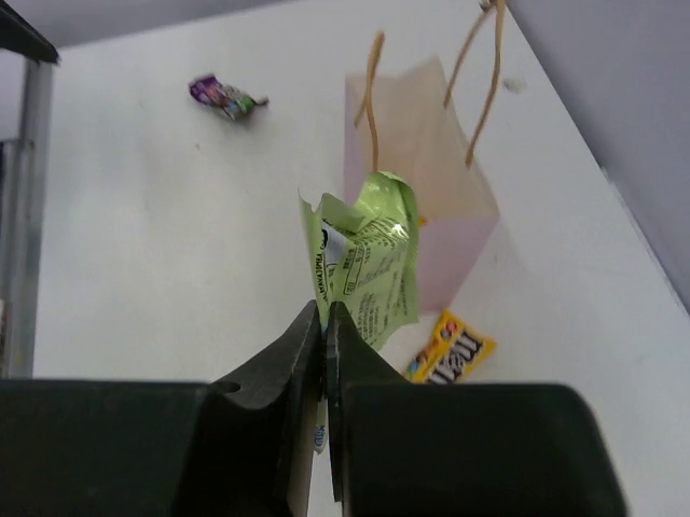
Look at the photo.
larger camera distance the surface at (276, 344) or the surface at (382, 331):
surface at (382, 331)
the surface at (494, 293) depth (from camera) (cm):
46.5
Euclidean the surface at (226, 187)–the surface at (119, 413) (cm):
53.7
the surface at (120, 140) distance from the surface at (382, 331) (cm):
56.1
